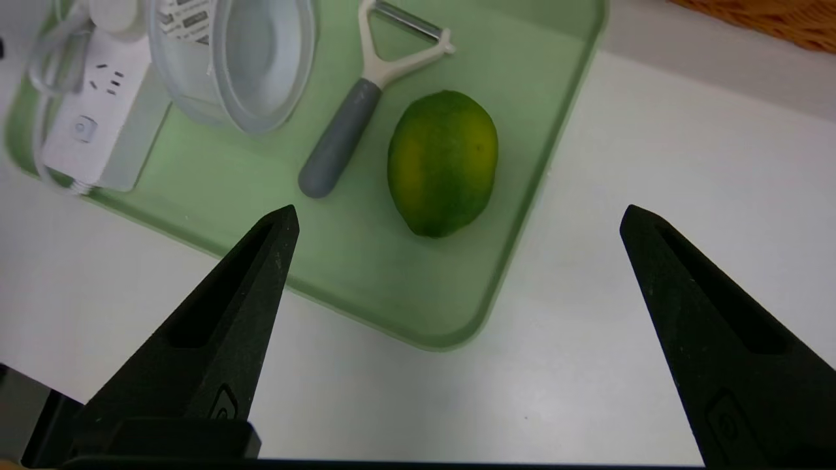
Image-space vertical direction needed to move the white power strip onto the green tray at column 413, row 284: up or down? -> down
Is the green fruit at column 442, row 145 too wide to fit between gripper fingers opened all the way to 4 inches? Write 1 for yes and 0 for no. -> 0
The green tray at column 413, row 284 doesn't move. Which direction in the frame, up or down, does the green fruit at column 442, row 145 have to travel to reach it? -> down
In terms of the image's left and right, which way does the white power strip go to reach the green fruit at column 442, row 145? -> right
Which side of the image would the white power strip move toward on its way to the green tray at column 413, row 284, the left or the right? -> right
